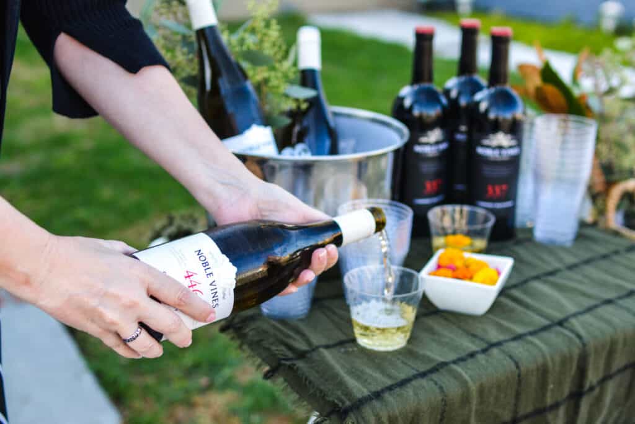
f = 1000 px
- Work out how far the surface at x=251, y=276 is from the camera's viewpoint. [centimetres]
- Roughly 111.4 cm from the viewpoint.
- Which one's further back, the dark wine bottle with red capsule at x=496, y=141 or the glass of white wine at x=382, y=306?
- It would be the dark wine bottle with red capsule.
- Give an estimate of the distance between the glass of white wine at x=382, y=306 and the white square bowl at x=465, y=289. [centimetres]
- Looks like 11.9 cm.
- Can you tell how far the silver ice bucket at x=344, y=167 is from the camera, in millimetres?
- The depth is 1228 mm.
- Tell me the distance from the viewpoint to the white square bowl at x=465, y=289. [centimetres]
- 120.0 cm or so.
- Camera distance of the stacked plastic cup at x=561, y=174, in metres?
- It's 1.379 m away.
